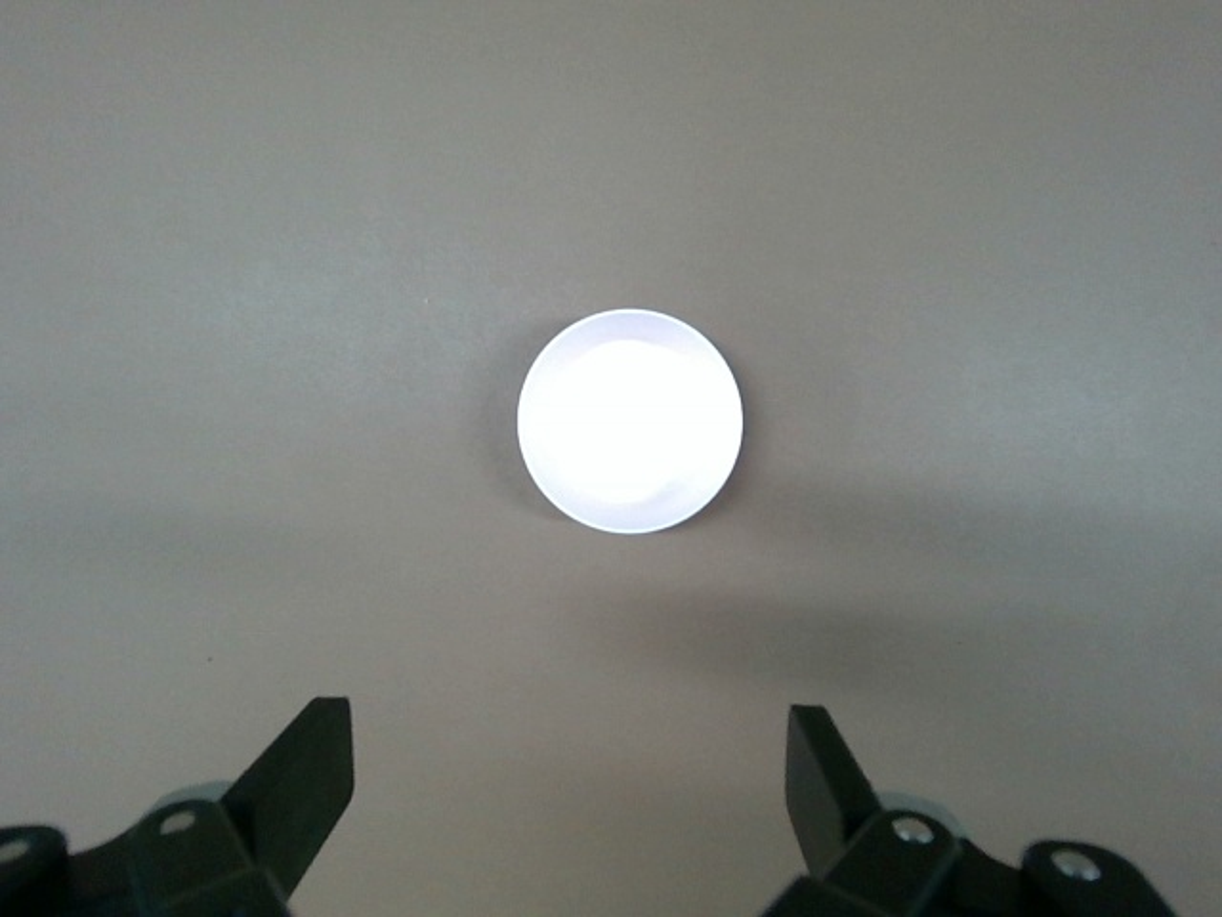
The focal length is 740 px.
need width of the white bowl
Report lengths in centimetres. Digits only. 12.1
